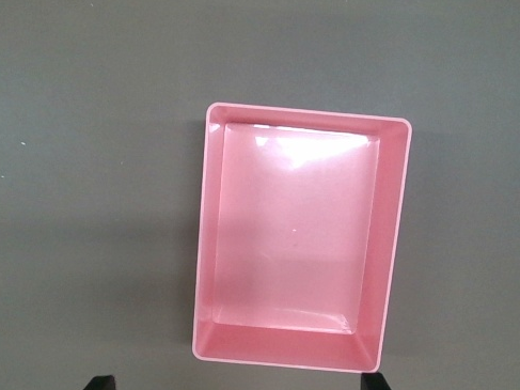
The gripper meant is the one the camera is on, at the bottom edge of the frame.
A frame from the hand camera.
**Question:** Along the tool's pointing axis, how far past the tip is the pink bin at pixel x=302, y=186? Report lengths in cm. Leave out the unit.
**Answer:** 43.8

**Question:** In the wrist camera image, what side-to-side and up-down translation aligns the tool tip with the pink bin at pixel x=302, y=186? Report lengths in cm. Leave out the unit. Positive means left and down.
**Answer:** [-6.7, -7.2]

